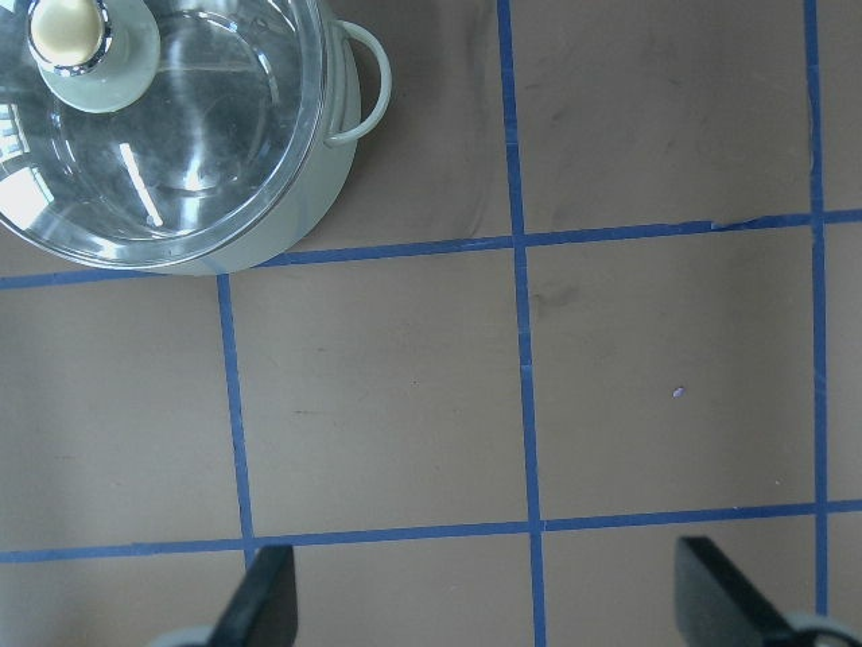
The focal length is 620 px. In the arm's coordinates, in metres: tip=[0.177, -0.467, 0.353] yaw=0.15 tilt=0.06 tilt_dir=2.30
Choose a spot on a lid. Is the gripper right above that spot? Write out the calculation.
Lid: pixel (156, 128)
Where the gripper would land: (465, 376)
Error right in the image ≈ -0.209 m
Error up in the image ≈ 0.184 m
Image right, in the arm's axes = (cos(yaw), sin(yaw)) = (cos(0.15), sin(0.15)) = (0.989, 0.149)
Image up, in the arm's axes = (-sin(yaw), cos(yaw)) = (-0.149, 0.989)
Move = error right × image right + error up × image up = -0.209 × (0.989, 0.149) + 0.184 × (-0.149, 0.989) = (-0.234, 0.151) m
Target = tip + move = (0.177, -0.467) + (-0.234, 0.151) = (-0.057, -0.316) m
Distance to move = √((-0.234)² + 0.151²) = 0.278 m
Lined up (within 0.02 m)? 0.278 ≥ 0.02, so no
